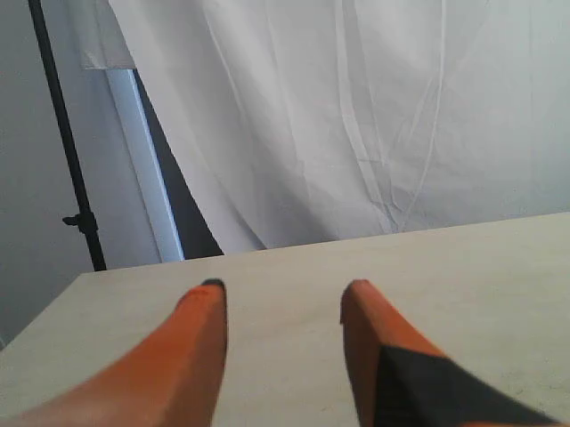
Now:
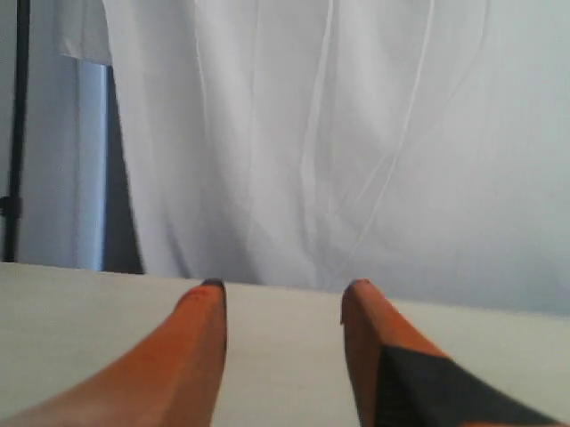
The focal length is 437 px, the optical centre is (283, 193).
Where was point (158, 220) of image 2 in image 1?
[219, 203]
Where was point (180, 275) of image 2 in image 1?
[253, 250]
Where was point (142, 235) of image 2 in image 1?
[208, 221]
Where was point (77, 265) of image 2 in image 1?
[161, 260]
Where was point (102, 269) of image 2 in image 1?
[183, 259]
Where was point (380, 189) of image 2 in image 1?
[432, 117]
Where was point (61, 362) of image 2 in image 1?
hidden
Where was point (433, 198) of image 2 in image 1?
[493, 113]
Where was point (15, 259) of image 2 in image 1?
[104, 265]
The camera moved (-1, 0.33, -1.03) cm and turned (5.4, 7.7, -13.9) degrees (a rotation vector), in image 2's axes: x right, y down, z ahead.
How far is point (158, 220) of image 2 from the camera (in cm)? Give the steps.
Match in image 1: (219, 203)
Lens distortion: small
Corrected for the turn = (219, 203) rotated by (-5.4, -7.7, 13.9) degrees = (152, 221)
Disparity in x = 152 - 158 = -6 px, too small to triangulate
Depth ≈ 83.2 cm
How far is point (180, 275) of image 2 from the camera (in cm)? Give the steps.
Match in image 1: (253, 250)
Lens distortion: small
Corrected for the turn = (253, 250) rotated by (-5.4, -7.7, 13.9) degrees = (174, 277)
Disparity in x = 174 - 180 = -6 px, too small to triangulate
Depth ≈ 87.8 cm
